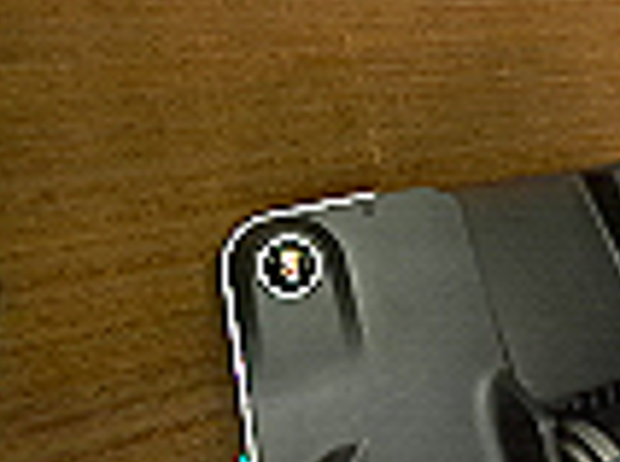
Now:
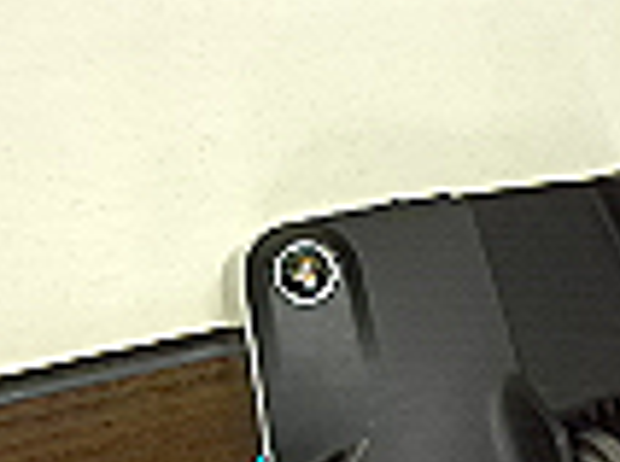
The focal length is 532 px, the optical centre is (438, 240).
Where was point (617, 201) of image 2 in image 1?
[605, 195]
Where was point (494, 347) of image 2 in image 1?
[481, 342]
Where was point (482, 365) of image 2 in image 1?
[469, 360]
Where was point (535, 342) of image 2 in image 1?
[522, 336]
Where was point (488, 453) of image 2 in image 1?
[475, 448]
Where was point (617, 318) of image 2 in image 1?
[604, 312]
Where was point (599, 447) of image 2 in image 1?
[586, 442]
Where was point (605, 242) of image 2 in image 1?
[593, 236]
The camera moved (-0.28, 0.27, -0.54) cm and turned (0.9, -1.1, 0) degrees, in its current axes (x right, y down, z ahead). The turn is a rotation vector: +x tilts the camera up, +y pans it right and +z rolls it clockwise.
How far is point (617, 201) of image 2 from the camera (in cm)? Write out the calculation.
In image 1: (605, 195)
Lens distortion: small
Without the rotation = (605, 195) rotated by (-0.9, 1.1, 0) degrees = (616, 203)
Parallax in y = 203 - 201 = 2 px, too small to triangulate
Depth ≈ 59.8 cm
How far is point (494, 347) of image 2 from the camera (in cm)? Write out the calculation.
In image 1: (481, 342)
Lens distortion: small
Without the rotation = (481, 342) rotated by (-0.9, 1.1, 0) degrees = (491, 351)
Parallax in y = 351 - 347 = 4 px, too small to triangulate
Depth ≈ 48.7 cm
